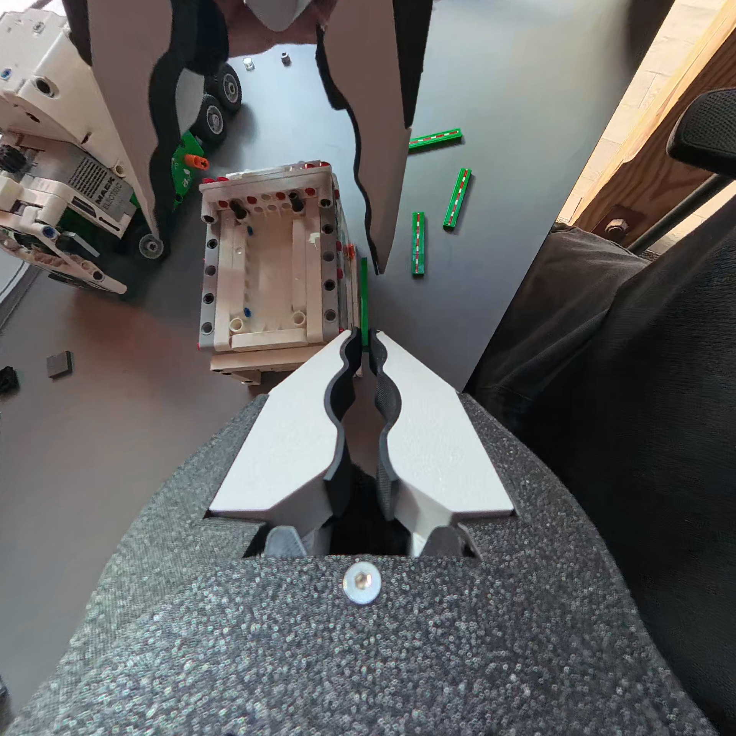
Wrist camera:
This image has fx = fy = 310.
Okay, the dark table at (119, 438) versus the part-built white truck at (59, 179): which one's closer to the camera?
The part-built white truck is nearer.

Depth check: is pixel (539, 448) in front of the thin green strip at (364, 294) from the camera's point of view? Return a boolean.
False

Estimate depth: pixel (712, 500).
I'd estimate 0.143 m.

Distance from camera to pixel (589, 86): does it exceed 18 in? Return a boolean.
False

